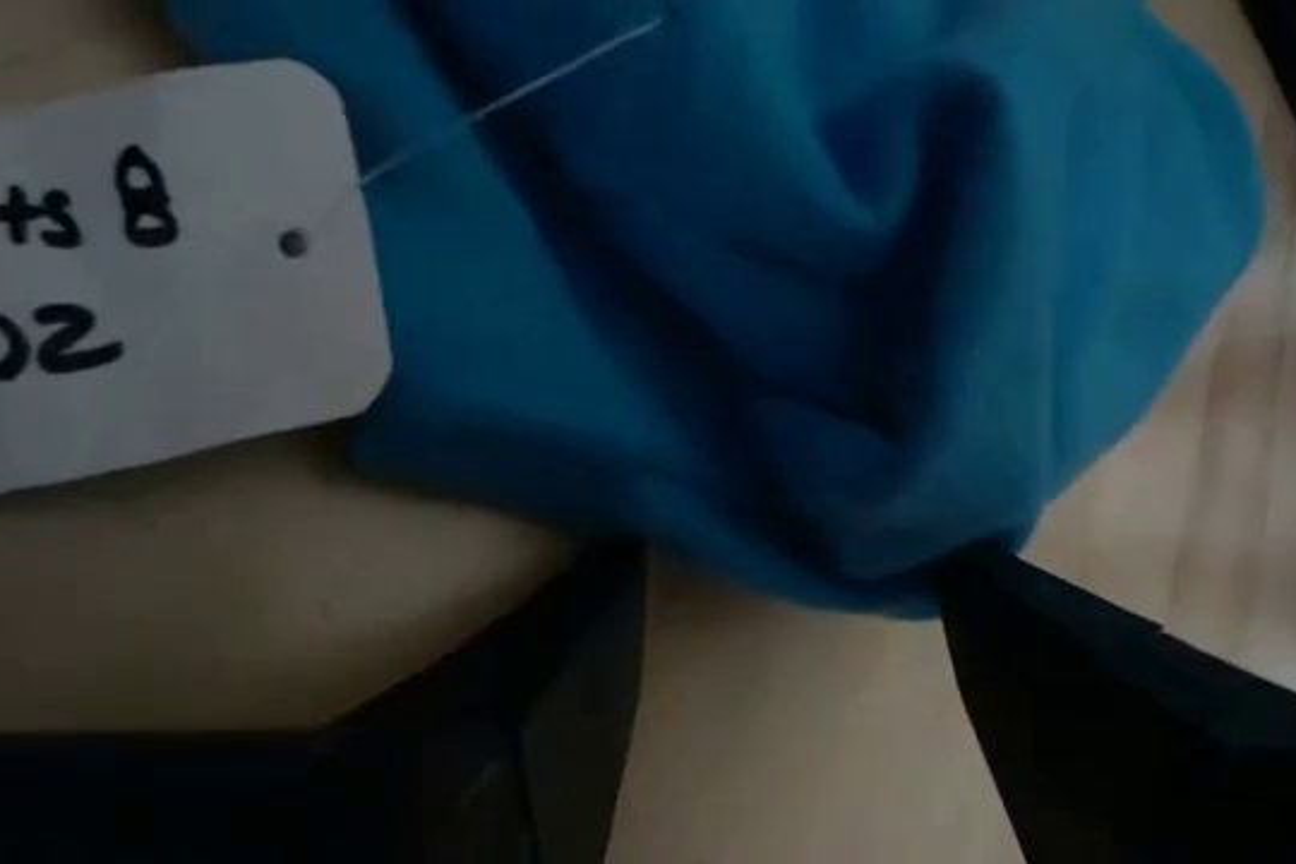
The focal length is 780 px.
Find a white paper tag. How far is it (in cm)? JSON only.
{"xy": [128, 265], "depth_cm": 7.5}
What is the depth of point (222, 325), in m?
0.077
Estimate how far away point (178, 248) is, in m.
0.076
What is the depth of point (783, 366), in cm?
9.9
